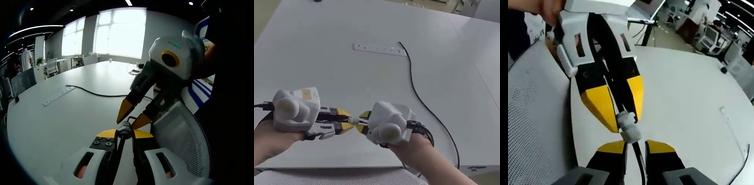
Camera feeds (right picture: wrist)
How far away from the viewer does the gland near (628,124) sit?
11 cm.
